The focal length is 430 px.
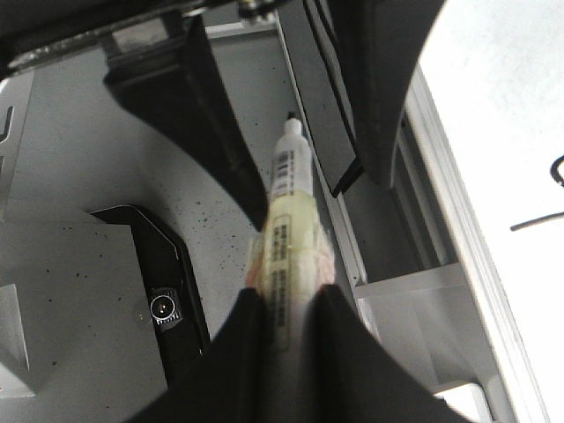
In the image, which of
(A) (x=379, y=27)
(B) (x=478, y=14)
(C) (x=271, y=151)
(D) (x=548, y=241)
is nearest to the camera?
(A) (x=379, y=27)

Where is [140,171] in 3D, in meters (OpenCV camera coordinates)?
(-0.376, -0.080, 1.123)

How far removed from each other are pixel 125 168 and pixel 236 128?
1076mm

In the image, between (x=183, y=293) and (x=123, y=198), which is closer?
(x=183, y=293)

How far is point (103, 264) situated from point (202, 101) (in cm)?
70.4

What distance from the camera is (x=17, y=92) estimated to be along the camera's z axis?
0.430m

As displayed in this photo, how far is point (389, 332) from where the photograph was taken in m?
0.615

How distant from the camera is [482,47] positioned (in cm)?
29.2

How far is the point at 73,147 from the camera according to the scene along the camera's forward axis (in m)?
1.119

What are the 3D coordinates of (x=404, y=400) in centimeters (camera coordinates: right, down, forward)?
(1.9, 3.1, 6.9)

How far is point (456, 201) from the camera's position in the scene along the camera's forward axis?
0.302m

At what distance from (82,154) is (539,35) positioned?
3.565ft

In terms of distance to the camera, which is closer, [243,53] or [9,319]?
[9,319]

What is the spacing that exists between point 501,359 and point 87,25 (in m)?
0.296

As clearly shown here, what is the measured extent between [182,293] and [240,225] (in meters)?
0.243

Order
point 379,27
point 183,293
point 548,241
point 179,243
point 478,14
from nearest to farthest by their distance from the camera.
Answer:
point 379,27
point 548,241
point 478,14
point 183,293
point 179,243

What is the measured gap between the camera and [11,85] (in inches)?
16.59

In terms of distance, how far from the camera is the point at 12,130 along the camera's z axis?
461 mm

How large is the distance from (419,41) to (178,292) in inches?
35.44

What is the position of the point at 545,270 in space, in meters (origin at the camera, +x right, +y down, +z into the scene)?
(0.160, 0.042, 0.269)

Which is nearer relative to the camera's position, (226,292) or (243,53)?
(226,292)

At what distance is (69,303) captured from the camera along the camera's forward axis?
0.618 m

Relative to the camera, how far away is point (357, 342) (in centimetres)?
8.6
